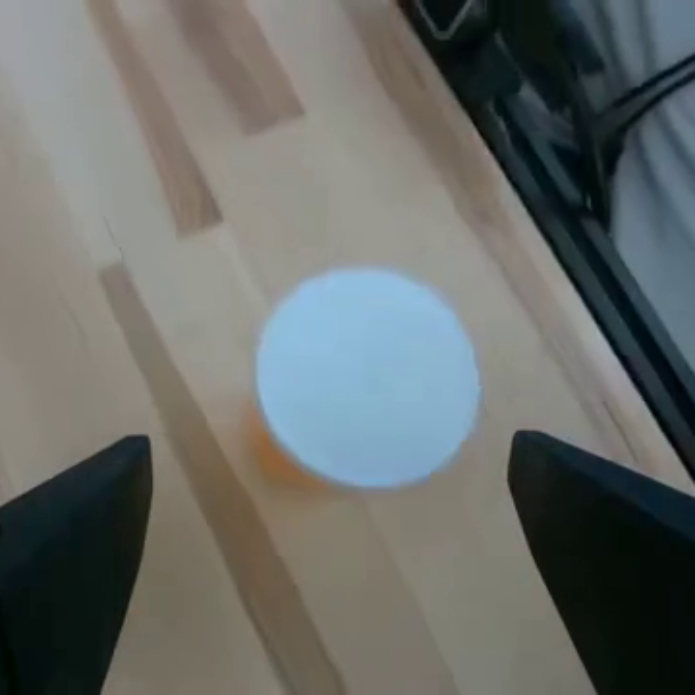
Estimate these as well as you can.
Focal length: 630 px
Q: From fingertips to the white cap near (365, 358), what's the distance? (in centimeters) Number only.
A: 2.5
